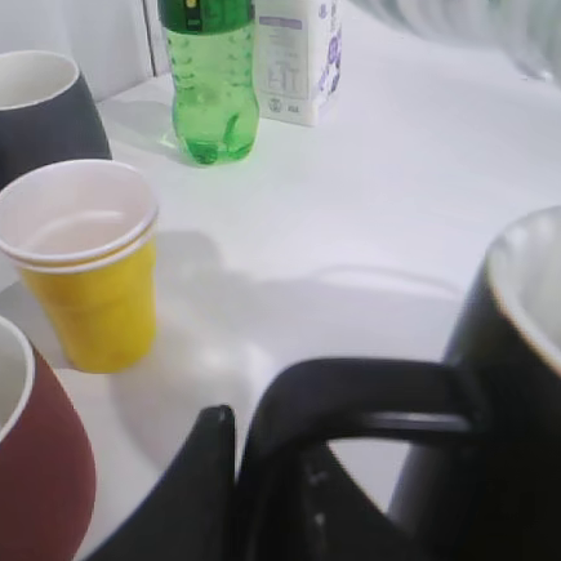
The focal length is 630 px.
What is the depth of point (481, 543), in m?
0.09
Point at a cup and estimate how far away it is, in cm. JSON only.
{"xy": [74, 222], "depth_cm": 30.7}
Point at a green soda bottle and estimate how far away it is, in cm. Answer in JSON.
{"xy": [210, 29], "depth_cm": 39.3}
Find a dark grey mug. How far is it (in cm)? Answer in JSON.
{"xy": [22, 124], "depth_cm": 36.1}
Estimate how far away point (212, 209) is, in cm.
41.5
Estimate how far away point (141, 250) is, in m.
0.27
